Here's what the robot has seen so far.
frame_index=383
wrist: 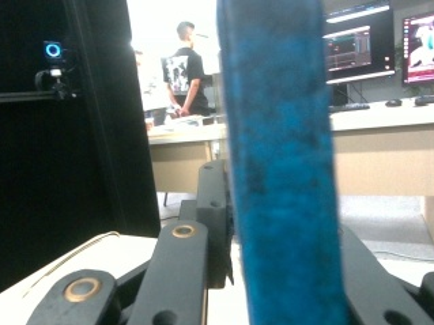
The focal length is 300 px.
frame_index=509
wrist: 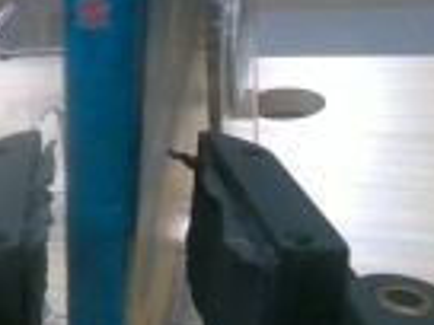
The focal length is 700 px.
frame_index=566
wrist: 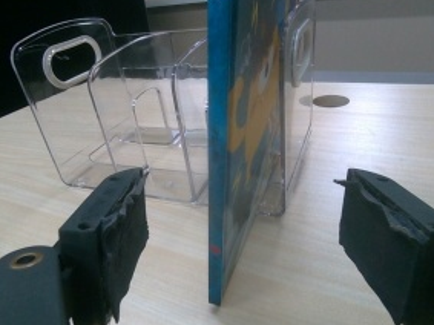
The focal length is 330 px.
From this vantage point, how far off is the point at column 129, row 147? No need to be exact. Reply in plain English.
I'd estimate 0.4 m.
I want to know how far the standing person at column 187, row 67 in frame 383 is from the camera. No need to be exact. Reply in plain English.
2.8 m, roughly.
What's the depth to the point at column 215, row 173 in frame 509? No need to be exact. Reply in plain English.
Roughly 0.1 m from the viewpoint.
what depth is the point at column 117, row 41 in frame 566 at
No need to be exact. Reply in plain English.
It's about 0.4 m away.
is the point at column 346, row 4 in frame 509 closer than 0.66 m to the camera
No
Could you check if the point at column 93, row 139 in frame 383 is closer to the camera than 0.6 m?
No
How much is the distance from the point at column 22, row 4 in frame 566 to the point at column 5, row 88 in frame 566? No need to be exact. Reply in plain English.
It's about 0.3 m.
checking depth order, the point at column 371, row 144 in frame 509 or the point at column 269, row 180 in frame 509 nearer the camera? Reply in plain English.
It looks like the point at column 269, row 180 in frame 509 is nearer.
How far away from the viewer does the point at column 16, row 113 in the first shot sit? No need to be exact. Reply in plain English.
Approximately 1.2 m.
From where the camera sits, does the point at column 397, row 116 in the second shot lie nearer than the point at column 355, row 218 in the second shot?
No
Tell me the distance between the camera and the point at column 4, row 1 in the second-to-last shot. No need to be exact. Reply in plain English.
Close to 0.3 m.
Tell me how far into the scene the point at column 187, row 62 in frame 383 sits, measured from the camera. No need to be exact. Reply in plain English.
I'd say 2.8 m.
